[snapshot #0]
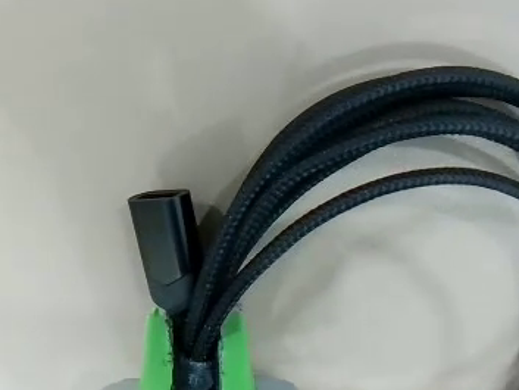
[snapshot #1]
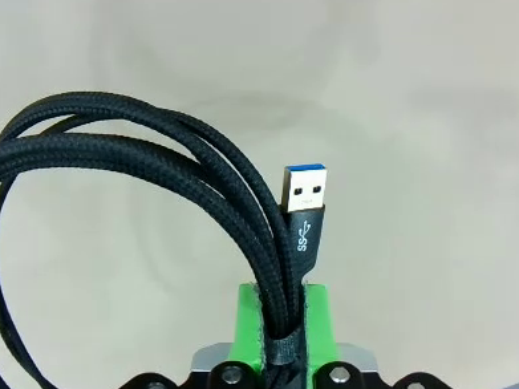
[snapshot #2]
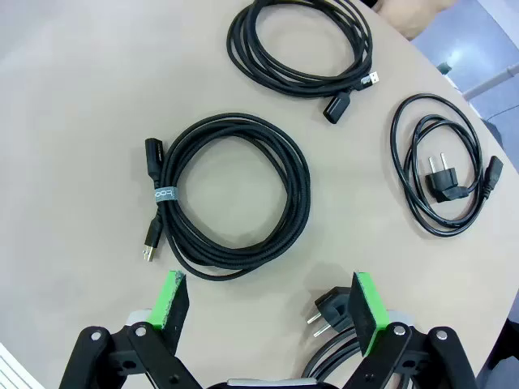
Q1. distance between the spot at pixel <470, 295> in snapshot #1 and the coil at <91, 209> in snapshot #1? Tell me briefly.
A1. About 28.5 centimeters, straight-line.

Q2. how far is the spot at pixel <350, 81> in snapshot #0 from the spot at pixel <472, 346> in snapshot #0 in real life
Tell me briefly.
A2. About 9.4 centimeters, straight-line.

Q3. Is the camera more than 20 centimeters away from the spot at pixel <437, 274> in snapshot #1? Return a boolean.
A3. True

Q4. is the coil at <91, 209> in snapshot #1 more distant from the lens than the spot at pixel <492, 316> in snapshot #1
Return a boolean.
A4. False

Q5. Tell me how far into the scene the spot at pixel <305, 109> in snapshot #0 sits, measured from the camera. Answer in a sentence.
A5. It's roughly 14.0 centimeters from the lens.

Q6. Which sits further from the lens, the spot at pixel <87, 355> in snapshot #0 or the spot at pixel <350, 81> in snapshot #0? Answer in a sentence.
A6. The spot at pixel <87, 355> in snapshot #0, it's more distant.

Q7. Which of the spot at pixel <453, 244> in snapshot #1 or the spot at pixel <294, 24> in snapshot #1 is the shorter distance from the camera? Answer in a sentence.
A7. The nearer one is the spot at pixel <294, 24> in snapshot #1.

